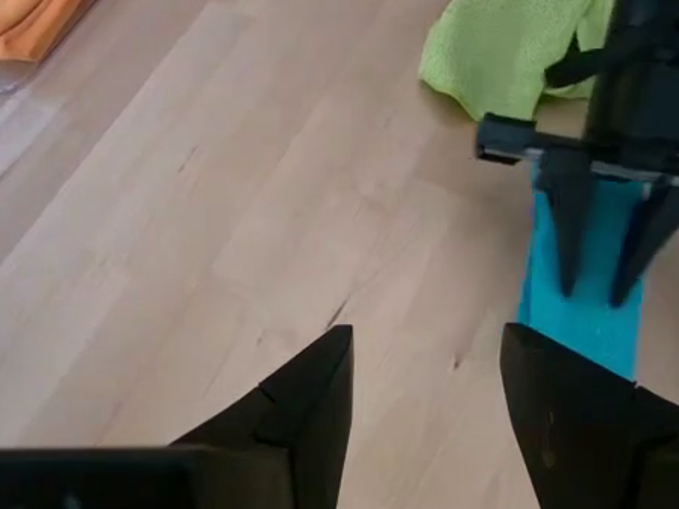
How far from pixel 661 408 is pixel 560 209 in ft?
0.81

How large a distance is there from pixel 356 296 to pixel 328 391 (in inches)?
10.59

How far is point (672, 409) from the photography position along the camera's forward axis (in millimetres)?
63

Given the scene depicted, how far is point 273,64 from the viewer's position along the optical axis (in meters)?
0.42

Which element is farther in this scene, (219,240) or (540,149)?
(219,240)

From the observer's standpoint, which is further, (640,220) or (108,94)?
(108,94)

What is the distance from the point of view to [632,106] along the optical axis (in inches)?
9.21

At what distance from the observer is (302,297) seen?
13.70 inches

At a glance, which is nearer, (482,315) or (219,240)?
(482,315)

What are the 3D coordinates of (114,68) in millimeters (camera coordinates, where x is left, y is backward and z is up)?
(189, -431, 157)

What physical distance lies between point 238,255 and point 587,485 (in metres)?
0.32

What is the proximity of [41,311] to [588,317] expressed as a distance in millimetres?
374

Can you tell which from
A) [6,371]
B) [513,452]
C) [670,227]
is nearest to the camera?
[670,227]

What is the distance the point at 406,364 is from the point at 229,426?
273mm

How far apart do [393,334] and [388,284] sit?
3.6 centimetres

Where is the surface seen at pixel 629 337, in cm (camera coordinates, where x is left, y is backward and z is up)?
(-18.1, -29.0, -5.1)

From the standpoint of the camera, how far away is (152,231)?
1.238ft

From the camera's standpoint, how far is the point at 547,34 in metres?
0.38

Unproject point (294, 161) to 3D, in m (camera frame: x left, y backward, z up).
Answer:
(0.034, -0.385, 0.072)

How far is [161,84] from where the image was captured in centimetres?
42.2

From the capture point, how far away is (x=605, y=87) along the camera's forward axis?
0.880ft

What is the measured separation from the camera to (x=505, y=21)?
0.38m

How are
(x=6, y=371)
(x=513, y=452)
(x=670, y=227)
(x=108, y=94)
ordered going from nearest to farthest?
1. (x=670, y=227)
2. (x=513, y=452)
3. (x=6, y=371)
4. (x=108, y=94)
